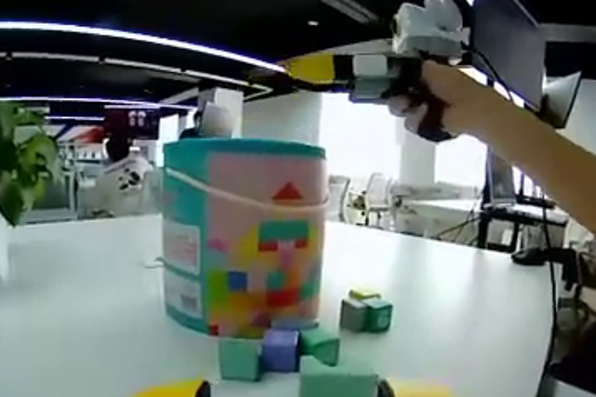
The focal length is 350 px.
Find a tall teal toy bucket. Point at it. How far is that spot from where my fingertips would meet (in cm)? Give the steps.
Where the fingertips would meet: at (279, 367), depth: about 12.4 cm
Tall teal toy bucket: at (241, 199), depth: about 32.9 cm
Forward = object depth - fingertip depth = 32.9 - 12.4 = 20.5 cm
Right of the fingertips: about -3.9 cm
Down from the fingertips: about -8.0 cm
Distance = sqrt(forward^2 + right^2 + down^2) = sqrt(20.5^2 + (-3.9)^2 + (-8.0)^2) = 22.3 cm
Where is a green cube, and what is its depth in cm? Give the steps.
Pixel: (319, 342)
Edges: (301, 336), (338, 352)
Size in pixels = sqrt((338 - 301)^2 + (352 - 336)^2) = 40 px
Physical size: about 3.6 cm
Distance = focal length * physical size / size in pixels = 350 * 3.6 / 40 = 31.5 cm
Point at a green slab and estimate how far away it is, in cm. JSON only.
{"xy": [349, 384], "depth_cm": 24.5}
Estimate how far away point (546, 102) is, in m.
1.456
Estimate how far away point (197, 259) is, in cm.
34.5
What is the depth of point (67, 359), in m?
0.267
